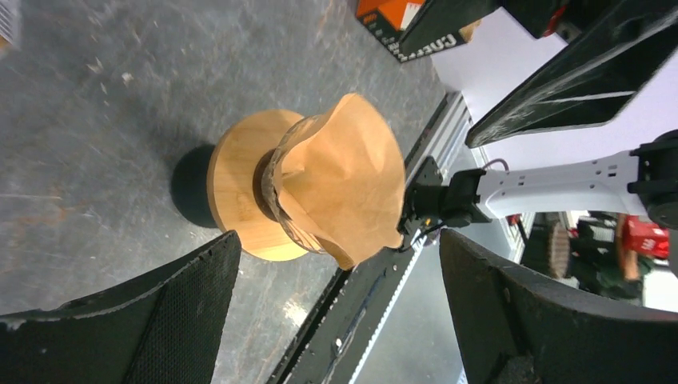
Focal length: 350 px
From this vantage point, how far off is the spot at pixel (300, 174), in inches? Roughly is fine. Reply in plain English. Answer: In camera coordinates, the spot at pixel (300, 174) has a depth of 11 in.
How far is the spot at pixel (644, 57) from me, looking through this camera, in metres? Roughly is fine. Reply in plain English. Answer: The distance between the lens and the spot at pixel (644, 57) is 0.16 m.
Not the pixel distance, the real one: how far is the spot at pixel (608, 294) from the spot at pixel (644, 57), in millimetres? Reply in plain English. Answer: In the real scene, the spot at pixel (608, 294) and the spot at pixel (644, 57) are separated by 4115 mm, point to point.
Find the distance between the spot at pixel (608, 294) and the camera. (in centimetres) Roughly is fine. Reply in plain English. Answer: The z-distance from the camera to the spot at pixel (608, 294) is 331 cm.
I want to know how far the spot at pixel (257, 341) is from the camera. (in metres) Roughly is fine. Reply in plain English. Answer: The spot at pixel (257, 341) lies at roughly 0.42 m from the camera.
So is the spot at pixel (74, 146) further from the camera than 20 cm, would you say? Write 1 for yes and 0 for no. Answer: 1
